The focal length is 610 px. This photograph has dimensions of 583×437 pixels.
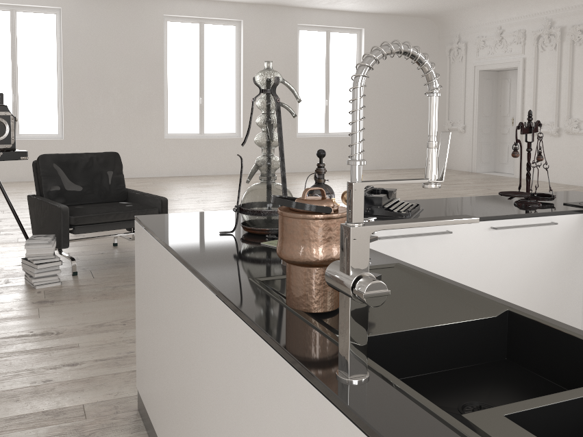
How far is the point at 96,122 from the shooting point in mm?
12184

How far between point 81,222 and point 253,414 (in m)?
3.94

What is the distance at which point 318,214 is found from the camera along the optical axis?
53.4 inches

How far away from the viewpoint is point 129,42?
12.2 meters

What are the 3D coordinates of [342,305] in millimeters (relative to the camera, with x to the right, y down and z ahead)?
(88, 148, 1060)

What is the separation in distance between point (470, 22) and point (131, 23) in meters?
7.87

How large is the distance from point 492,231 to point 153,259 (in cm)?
151

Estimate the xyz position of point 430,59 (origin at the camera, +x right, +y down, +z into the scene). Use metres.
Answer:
(3.56, -4.07, 15.29)

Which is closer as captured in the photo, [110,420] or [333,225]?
[333,225]

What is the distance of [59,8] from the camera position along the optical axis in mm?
11660

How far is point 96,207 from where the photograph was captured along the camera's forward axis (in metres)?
5.24

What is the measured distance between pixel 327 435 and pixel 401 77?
48.4 feet

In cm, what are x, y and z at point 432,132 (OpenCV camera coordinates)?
(25, -15, 107)

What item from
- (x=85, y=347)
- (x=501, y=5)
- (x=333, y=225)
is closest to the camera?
(x=333, y=225)

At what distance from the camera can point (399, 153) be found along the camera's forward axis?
15.3 meters

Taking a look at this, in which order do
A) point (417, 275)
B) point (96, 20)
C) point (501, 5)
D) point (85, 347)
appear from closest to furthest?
1. point (417, 275)
2. point (85, 347)
3. point (96, 20)
4. point (501, 5)

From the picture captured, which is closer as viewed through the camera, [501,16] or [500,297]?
[500,297]

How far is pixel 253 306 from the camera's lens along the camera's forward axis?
1450mm

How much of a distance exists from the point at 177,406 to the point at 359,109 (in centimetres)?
143

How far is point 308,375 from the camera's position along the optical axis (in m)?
1.10

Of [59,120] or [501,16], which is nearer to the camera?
[59,120]

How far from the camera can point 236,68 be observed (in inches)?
527

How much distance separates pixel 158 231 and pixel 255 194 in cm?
42
